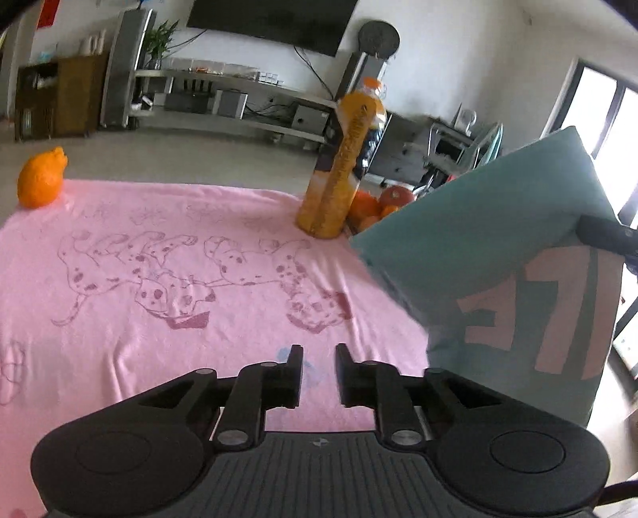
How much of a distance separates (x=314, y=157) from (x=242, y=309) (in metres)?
2.214

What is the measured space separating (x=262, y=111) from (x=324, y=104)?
1.661ft

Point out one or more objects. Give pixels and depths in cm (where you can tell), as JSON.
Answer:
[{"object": "tall orange juice bottle", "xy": [343, 159], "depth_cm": 45.8}, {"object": "lumpy orange citrus fruit", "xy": [40, 179]}]

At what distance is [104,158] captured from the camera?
130.3cm

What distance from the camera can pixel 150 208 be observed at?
449 mm

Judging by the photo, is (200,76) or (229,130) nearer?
(200,76)

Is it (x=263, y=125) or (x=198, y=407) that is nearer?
(x=198, y=407)

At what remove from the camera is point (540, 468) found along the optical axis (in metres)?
0.041

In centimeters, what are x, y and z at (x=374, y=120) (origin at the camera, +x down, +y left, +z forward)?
(-26.1, -8.3, 42.1)

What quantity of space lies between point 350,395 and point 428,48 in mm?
2999

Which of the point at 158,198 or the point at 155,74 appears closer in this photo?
the point at 158,198

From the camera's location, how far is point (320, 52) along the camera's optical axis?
5.975 ft

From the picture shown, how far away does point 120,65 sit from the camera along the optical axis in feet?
4.217

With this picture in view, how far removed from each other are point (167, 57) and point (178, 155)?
0.898 m

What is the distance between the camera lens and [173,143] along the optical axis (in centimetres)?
171.7

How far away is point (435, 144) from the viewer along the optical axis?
219.0 cm

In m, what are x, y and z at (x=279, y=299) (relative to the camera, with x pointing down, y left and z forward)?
(0.021, 0.057, 0.396)

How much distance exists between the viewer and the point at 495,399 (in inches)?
2.88
